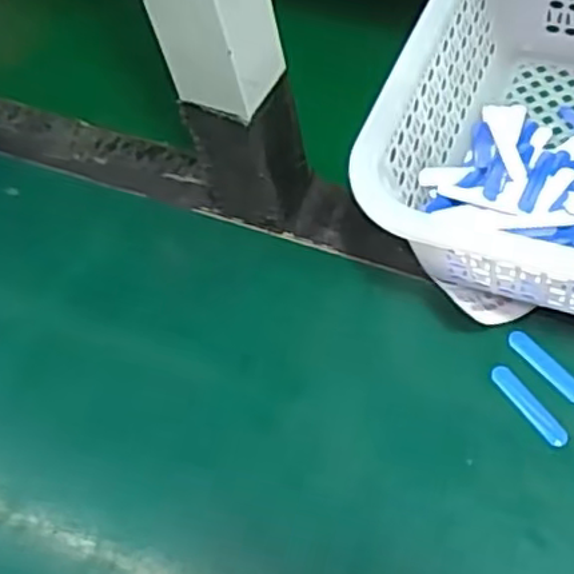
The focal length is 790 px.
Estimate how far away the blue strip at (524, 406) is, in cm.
39.5
